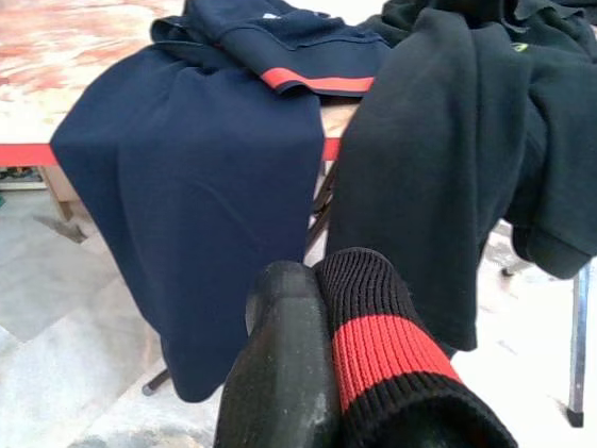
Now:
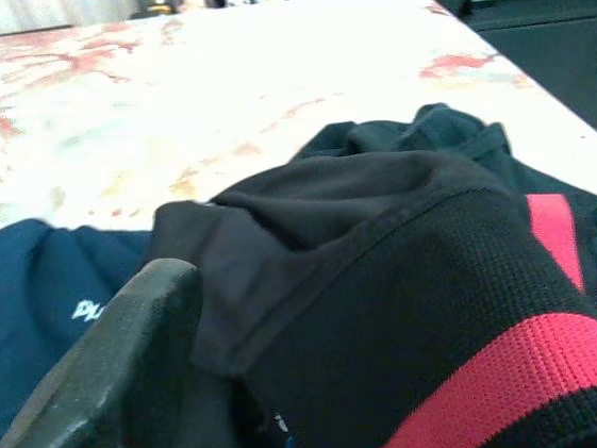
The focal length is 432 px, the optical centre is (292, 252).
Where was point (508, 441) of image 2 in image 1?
on the gripper
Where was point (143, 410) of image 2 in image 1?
on the gripper
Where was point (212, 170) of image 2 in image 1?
hidden
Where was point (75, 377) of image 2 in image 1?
on the gripper
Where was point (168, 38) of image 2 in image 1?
out of view
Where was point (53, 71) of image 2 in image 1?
out of view
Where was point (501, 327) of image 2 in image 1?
on the gripper
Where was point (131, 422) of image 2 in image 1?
on the gripper
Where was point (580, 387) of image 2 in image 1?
on the gripper
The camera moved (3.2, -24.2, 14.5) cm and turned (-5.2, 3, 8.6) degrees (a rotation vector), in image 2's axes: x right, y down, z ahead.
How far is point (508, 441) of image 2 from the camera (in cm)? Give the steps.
Match in image 1: it moves with the camera, so can't triangulate
Estimated depth ≈ 6.8 cm
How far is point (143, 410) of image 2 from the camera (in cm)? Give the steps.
Match in image 1: it moves with the camera, so can't triangulate
Estimated depth ≈ 6.4 cm
